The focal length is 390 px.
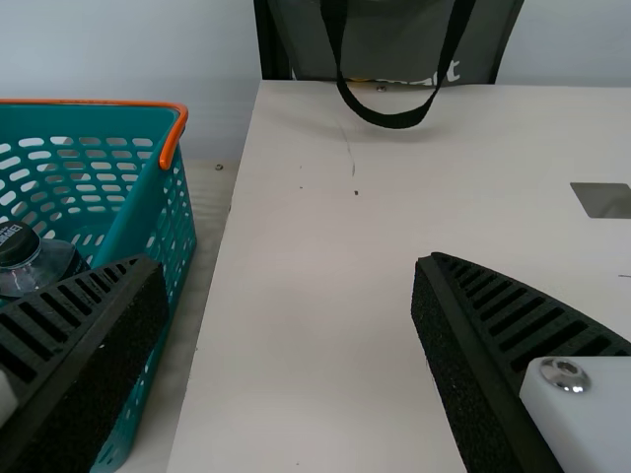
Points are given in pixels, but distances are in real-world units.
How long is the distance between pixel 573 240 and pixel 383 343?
216 millimetres

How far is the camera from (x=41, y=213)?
19.94 inches

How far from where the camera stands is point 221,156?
0.870 metres

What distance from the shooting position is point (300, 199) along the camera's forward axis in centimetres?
39.6

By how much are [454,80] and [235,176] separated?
35.8 cm

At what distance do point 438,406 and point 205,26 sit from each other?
680 millimetres

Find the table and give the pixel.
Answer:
(306, 345)

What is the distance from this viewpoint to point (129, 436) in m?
0.365

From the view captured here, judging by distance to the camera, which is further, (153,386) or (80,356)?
(153,386)

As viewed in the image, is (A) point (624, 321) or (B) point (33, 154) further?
(B) point (33, 154)

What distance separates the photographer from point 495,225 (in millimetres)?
373

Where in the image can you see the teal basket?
[143, 212]

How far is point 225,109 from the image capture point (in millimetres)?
783

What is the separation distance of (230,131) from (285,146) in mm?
415

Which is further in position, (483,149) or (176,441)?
(483,149)

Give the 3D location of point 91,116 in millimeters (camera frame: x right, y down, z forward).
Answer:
(-263, -133, 446)

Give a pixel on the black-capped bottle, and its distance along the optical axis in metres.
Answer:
(44, 268), 0.351 metres

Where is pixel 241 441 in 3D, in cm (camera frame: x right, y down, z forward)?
(-4.9, 14.0, 25.3)

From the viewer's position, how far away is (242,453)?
24.8cm

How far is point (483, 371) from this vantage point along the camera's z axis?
75 mm
